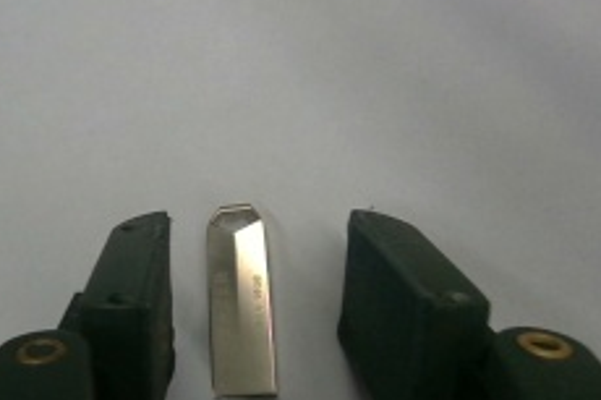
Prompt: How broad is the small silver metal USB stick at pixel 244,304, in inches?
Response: 0.5in

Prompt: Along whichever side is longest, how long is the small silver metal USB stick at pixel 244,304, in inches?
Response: 1.5in

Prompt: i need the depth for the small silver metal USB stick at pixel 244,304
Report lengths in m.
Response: 0.112m

